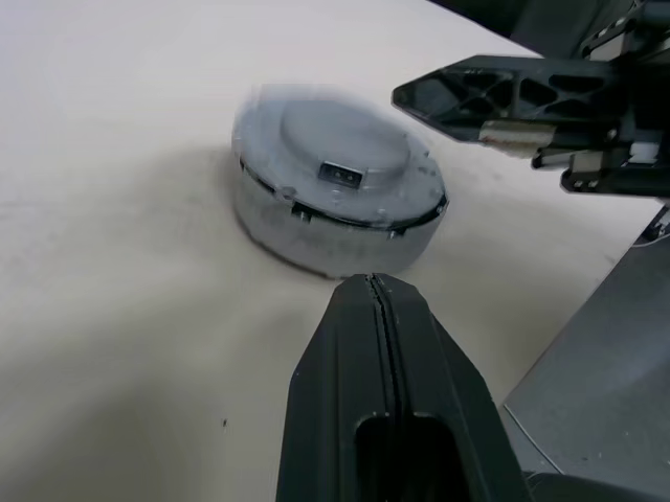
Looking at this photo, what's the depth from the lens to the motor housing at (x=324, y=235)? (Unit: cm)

14.7 cm

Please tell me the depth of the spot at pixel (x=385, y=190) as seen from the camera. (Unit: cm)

16.0 cm

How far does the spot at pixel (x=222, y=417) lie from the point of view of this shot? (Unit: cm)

11.1 cm

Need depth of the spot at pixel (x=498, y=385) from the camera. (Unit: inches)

5.9 in

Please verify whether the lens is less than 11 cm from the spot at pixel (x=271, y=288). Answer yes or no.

no

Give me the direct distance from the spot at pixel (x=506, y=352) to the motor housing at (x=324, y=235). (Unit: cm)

8.5 cm

